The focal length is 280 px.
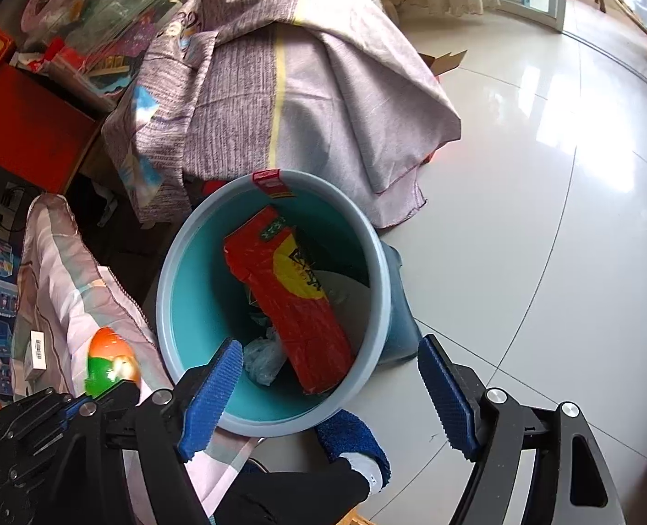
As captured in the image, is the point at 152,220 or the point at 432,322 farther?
the point at 432,322

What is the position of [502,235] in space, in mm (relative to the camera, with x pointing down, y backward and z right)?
(-63, -552, 412)

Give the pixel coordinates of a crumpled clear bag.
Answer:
(264, 360)

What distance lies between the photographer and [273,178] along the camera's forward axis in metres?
0.245

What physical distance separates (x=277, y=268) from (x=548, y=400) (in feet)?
2.026

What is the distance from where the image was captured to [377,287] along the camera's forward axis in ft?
0.614

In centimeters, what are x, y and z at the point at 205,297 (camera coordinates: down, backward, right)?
(4.2, -31.9, -14.4)

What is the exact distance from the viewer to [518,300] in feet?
1.645

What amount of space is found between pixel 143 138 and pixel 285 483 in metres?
0.472

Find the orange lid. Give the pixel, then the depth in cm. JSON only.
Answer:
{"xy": [106, 353], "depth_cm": 12.8}

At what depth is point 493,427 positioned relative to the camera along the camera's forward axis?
58 mm

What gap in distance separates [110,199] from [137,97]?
1.415 ft

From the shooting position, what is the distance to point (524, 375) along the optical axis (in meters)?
0.450

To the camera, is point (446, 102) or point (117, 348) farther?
point (446, 102)

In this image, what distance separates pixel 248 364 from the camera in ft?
1.015

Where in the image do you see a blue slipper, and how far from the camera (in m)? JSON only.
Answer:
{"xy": [353, 435], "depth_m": 0.499}

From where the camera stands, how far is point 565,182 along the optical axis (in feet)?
1.668

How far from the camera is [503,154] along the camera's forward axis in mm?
596

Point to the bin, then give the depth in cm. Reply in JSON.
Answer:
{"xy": [170, 271], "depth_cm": 27.1}

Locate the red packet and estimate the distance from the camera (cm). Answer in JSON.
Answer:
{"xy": [298, 303], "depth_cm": 28.9}

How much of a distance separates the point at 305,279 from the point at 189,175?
173mm

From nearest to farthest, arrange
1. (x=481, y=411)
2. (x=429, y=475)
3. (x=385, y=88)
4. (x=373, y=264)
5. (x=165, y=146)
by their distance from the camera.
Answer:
1. (x=481, y=411)
2. (x=373, y=264)
3. (x=165, y=146)
4. (x=385, y=88)
5. (x=429, y=475)

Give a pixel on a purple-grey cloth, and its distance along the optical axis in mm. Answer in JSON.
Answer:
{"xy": [289, 97], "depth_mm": 282}
